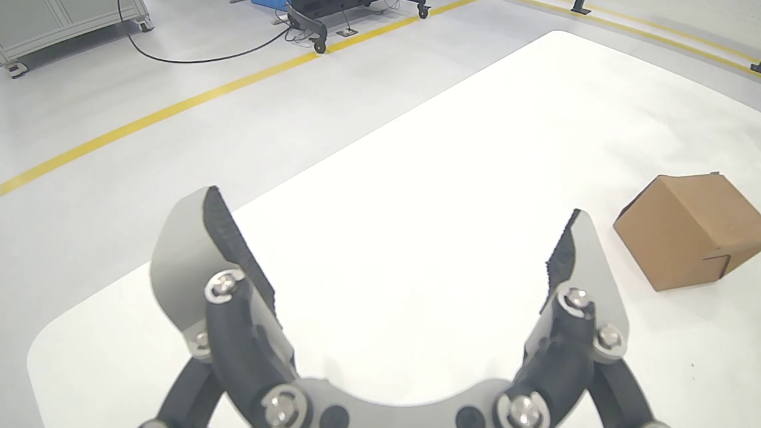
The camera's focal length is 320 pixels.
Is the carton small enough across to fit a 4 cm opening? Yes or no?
No

